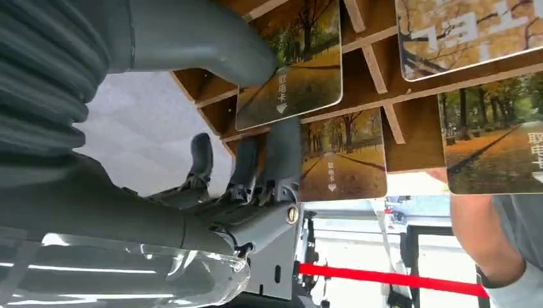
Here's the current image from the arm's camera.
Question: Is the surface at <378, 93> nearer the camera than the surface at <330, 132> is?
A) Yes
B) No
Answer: A

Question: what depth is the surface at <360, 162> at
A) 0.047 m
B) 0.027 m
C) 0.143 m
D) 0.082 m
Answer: C

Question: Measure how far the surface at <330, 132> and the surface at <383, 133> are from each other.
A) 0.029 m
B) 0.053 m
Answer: A

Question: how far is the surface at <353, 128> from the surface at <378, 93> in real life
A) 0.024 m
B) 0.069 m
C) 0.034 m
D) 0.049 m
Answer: C

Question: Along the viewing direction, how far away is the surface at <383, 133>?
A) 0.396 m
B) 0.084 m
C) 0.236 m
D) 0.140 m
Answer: D

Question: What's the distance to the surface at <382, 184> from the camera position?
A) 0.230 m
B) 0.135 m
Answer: B

